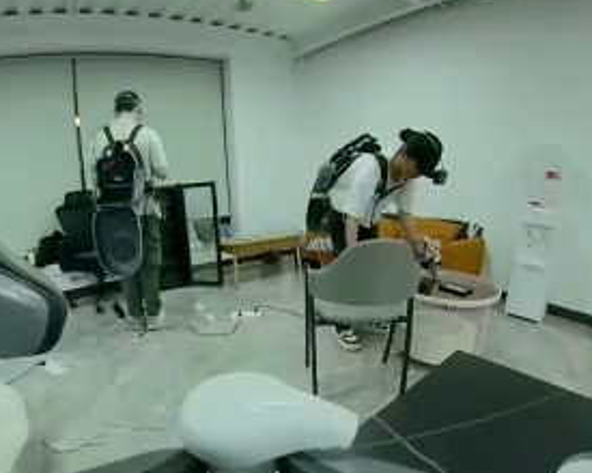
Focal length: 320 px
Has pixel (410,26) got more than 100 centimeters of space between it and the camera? yes
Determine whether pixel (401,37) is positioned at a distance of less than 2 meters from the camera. no
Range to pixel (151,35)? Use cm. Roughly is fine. 314 centimeters
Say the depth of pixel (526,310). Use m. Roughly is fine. 2.42 meters
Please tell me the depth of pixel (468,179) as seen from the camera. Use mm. 3055 millimeters
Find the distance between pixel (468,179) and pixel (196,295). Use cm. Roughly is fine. 281 centimeters
